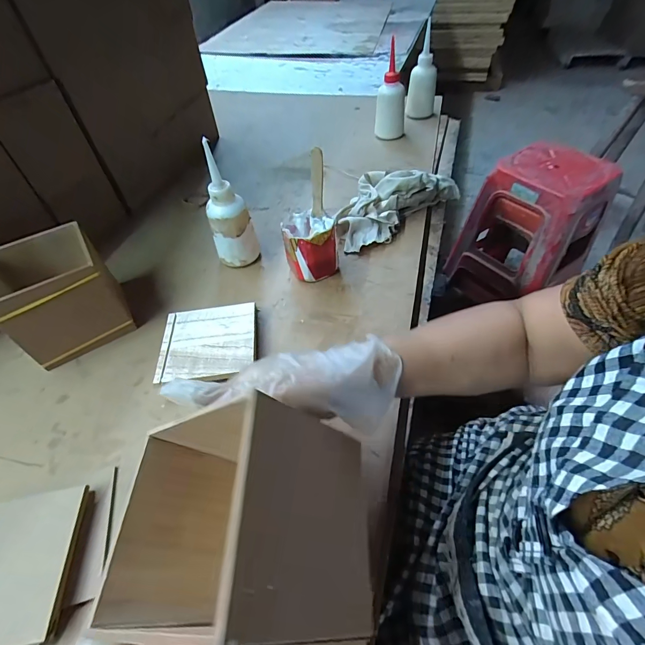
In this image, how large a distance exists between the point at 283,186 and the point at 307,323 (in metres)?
0.34

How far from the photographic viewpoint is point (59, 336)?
41.4 cm

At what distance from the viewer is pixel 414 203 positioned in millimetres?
572

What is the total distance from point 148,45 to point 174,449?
70.7 centimetres

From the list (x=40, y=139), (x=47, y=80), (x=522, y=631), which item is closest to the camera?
(x=522, y=631)

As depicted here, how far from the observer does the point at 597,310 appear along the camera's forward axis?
0.25 m

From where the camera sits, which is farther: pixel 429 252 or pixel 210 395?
pixel 429 252

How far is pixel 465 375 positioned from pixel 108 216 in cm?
67.4

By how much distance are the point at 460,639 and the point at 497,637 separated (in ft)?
0.10

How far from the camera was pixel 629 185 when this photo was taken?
1.45 meters

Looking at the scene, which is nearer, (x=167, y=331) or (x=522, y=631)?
(x=522, y=631)

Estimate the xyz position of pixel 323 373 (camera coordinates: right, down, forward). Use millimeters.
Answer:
(1, 36, 253)

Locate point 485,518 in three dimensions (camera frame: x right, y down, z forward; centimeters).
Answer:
(15.2, 18.3, 33.1)

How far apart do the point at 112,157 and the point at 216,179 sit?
26.7 centimetres

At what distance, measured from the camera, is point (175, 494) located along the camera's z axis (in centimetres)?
25.3

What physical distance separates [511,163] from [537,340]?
0.99m

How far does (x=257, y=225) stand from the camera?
623 millimetres

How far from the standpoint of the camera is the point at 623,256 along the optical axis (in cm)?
24.8

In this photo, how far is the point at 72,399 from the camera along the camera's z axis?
405 mm

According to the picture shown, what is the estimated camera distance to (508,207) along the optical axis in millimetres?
1067

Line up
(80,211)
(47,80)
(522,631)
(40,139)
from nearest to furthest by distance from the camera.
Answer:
(522,631), (47,80), (40,139), (80,211)

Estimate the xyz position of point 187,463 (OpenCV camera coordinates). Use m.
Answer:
(-0.101, 0.106, 0.267)

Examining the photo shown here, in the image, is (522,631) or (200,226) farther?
(200,226)
